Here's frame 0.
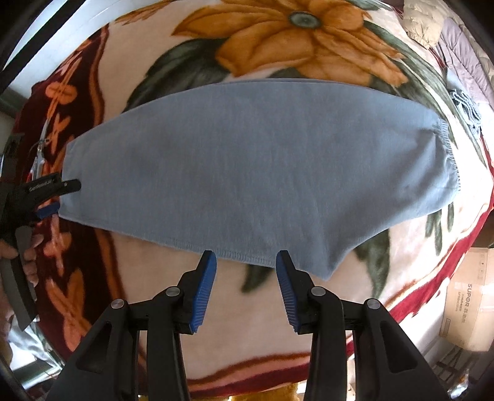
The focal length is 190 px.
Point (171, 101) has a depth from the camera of 19.8 cm.
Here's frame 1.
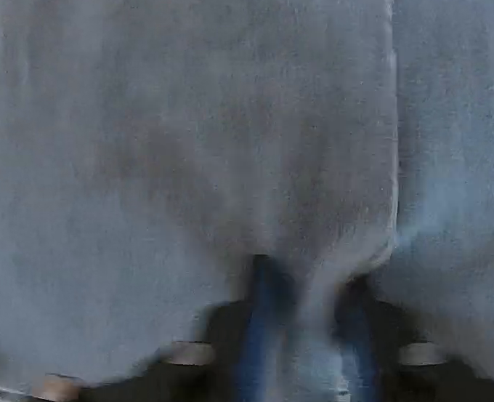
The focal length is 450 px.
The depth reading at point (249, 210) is 11.4 cm.
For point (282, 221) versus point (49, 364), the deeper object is point (49, 364).
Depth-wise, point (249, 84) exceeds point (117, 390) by 3.2 cm.
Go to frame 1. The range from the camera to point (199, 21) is 11.2 cm.
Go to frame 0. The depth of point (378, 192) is 16.3 cm.
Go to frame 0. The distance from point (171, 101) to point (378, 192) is 26.1 cm.
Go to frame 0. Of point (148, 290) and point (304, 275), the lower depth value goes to point (304, 275).
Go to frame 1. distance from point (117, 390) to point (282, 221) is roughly 5.6 cm
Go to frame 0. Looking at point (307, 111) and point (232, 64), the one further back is point (232, 64).
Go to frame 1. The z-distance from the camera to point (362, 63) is 9.6 cm.
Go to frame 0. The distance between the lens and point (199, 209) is 18.4 cm.
